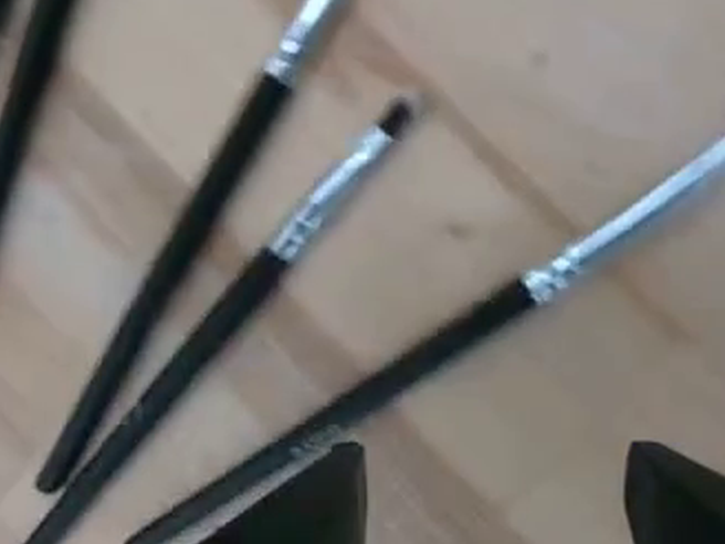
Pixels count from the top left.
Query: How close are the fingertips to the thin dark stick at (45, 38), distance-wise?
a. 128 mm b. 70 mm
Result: a
